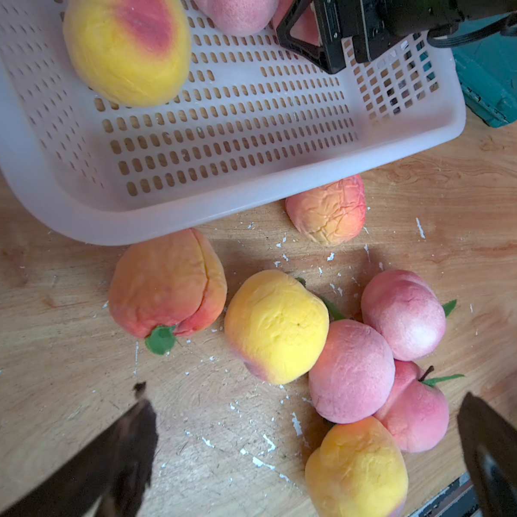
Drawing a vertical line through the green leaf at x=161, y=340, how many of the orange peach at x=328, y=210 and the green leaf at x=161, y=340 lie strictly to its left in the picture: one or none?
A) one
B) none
B
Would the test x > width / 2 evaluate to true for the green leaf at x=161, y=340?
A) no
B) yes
A
